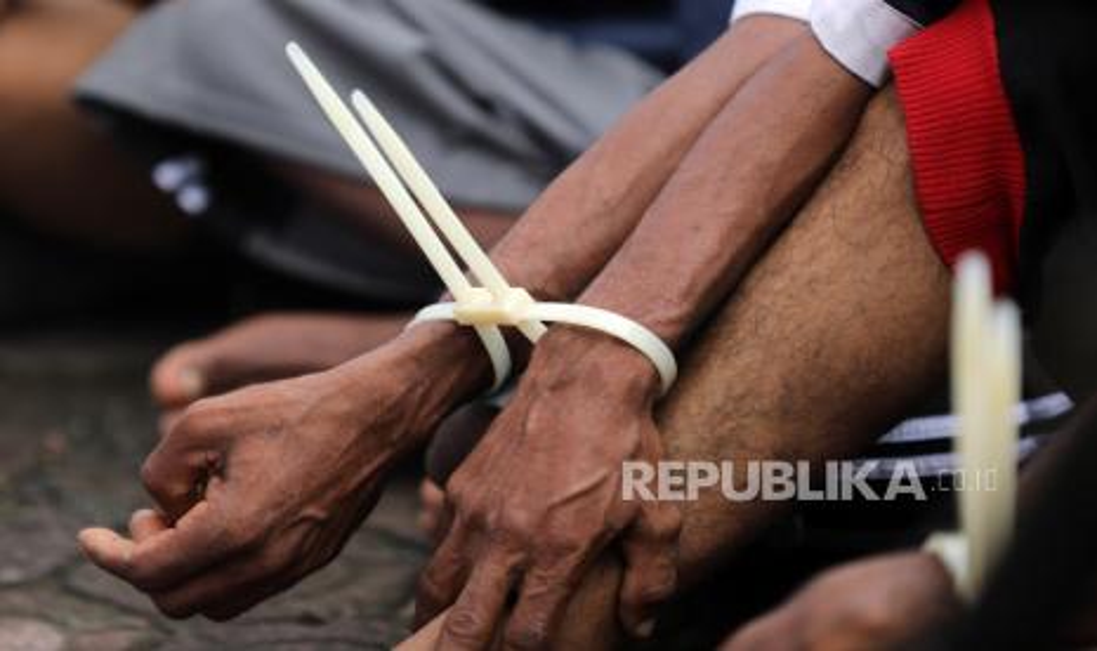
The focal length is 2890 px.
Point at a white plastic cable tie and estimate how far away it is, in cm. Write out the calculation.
Position in the image: (461, 241)
Opposite edges: (286, 48), (664, 392)
Apparent span = √((664 - 286)² + (392 - 48)²) = 511 px
Actual span ≈ 24.0 cm
Distance = focal length × actual span / apparent span = 2890 × 24.0 / 511 = 135.7 cm
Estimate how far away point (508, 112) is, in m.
1.867
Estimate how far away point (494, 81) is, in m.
1.881
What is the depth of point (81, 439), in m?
1.959
